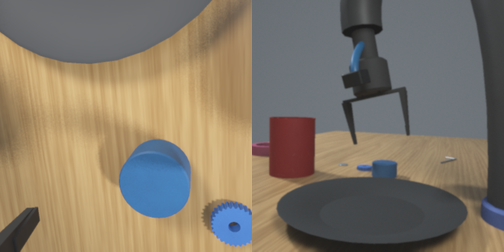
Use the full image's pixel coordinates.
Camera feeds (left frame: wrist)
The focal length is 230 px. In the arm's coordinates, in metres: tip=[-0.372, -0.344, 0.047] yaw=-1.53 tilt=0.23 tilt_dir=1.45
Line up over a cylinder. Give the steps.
Cylinder: pixel (156, 179)
Where the gripper would land: (160, 170)
Error right in the picture ≈ -0.002 m
Error up in the picture ≈ -0.006 m
Picture right, in the arm's axes = (cos(yaw), sin(yaw)) = (cos(-1.53), sin(-1.53)) = (0.041, -0.999)
Picture up, in the arm's axes = (-sin(yaw), cos(yaw)) = (0.999, 0.041)
Move = error right × picture right + error up × picture up = -0.002 × (0.041, -0.999) + (-0.006) × (0.999, 0.041) = (-0.006, 0.002) m
Target = tip + move = (-0.372, -0.344) + (-0.006, 0.002) = (-0.378, -0.342) m
Length of the move = √((-0.006)² + 0.002²) = 0.006 m
Lined up to begin with (within 0.02 m)? 0.006 < 0.02, so yes
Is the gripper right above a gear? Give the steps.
Gear: pixel (237, 230)
Where the gripper would land: (160, 170)
Error right in the picture ≈ 0.053 m
Error up in the picture ≈ -0.051 m
Picture right, in the arm's axes = (cos(yaw), sin(yaw)) = (cos(-1.53), sin(-1.53)) = (0.041, -0.999)
Picture up, in the arm's axes = (-sin(yaw), cos(yaw)) = (0.999, 0.041)
Move = error right × picture right + error up × picture up = 0.053 × (0.041, -0.999) + (-0.051) × (0.999, 0.041) = (-0.049, -0.055) m
Target = tip + move = (-0.372, -0.344) + (-0.049, -0.055) = (-0.421, -0.399) m
Length of the move = √((-0.049)² + (-0.055)²) = 0.074 m
Lined up (within 0.02 m)? 0.074 ≥ 0.02, so no
